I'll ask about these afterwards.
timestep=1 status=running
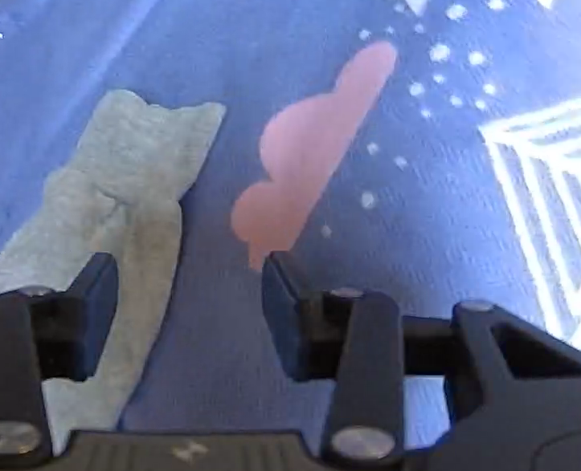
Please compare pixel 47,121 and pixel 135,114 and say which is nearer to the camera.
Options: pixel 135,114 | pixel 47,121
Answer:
pixel 135,114
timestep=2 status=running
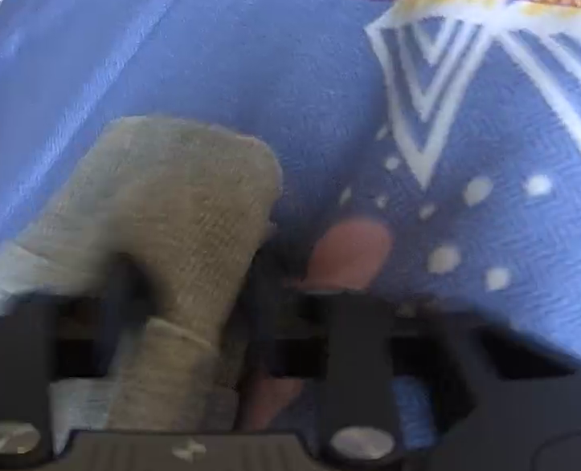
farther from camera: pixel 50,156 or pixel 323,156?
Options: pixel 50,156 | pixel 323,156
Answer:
pixel 50,156
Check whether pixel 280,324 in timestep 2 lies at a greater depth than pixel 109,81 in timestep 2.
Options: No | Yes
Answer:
No
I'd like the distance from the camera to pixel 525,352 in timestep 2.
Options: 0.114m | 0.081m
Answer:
0.081m
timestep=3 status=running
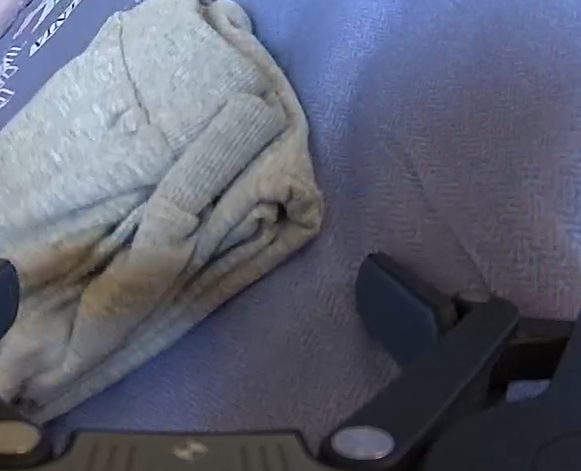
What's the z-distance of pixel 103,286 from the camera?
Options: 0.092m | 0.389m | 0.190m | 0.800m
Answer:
0.190m
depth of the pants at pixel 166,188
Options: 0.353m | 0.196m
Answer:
0.196m
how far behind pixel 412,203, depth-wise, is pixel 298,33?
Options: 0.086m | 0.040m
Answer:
0.086m
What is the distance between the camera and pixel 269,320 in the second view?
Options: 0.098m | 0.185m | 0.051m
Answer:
0.098m
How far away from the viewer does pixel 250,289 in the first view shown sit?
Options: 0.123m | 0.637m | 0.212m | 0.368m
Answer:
0.212m
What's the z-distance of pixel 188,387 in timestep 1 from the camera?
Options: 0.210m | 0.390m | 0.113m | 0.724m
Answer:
0.210m
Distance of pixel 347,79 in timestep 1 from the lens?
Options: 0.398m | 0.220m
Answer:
0.220m
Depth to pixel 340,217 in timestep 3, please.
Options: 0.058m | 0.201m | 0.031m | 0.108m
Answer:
0.201m
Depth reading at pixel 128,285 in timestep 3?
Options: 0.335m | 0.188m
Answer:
0.188m
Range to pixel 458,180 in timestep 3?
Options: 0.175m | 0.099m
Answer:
0.175m
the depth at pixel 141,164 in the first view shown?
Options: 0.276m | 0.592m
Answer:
0.276m
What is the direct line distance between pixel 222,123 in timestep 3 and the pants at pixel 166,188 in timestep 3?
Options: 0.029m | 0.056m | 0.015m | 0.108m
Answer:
0.029m
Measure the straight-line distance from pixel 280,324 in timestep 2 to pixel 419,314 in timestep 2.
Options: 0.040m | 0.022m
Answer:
0.022m
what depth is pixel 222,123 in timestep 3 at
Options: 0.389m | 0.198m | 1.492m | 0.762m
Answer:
0.198m
